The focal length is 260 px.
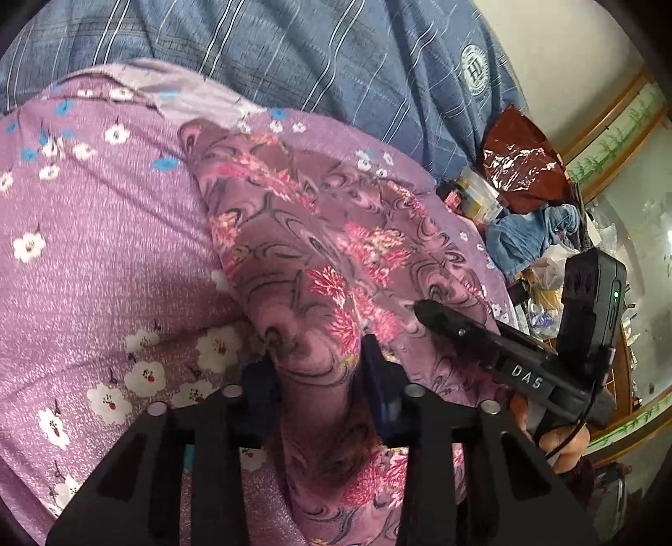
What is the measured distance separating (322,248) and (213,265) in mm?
58

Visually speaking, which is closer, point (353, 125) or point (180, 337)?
point (180, 337)

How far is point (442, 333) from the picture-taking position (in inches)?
6.29

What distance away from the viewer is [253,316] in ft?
0.35

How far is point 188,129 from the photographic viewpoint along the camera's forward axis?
163 millimetres

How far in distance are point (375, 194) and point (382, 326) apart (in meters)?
0.14

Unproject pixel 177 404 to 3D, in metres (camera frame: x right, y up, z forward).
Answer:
(-0.061, -0.055, 0.087)

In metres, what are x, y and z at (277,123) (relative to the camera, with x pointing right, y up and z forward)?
(-0.051, 0.170, 0.252)

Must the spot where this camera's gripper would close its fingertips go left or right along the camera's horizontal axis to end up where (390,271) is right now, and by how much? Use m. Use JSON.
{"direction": "right", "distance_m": 0.050}

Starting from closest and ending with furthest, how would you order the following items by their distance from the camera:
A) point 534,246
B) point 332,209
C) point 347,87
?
point 332,209 → point 347,87 → point 534,246

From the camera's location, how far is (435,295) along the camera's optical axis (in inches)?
7.48

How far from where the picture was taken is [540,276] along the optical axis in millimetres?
500

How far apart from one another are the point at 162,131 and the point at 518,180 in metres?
0.71

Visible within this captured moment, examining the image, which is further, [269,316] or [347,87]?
[347,87]

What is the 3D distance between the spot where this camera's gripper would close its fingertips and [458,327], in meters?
0.09

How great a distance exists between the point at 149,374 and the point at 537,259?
0.77m

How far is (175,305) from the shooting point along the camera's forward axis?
105 mm

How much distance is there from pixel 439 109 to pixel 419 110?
6.1 centimetres

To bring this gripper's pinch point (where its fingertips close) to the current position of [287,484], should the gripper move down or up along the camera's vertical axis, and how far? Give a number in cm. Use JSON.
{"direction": "down", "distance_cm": 6.3}

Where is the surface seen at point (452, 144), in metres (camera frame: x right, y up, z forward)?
(0.282, 0.286, 0.463)

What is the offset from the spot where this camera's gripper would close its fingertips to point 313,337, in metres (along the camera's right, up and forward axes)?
(-0.004, 0.011, -0.034)

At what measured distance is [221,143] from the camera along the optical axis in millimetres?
154

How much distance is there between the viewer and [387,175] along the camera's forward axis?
31.7 centimetres

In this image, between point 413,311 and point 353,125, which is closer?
point 413,311

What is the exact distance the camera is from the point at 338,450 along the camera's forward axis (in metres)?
0.09

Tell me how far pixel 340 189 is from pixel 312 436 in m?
0.19

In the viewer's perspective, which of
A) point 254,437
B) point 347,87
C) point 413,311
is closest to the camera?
point 254,437
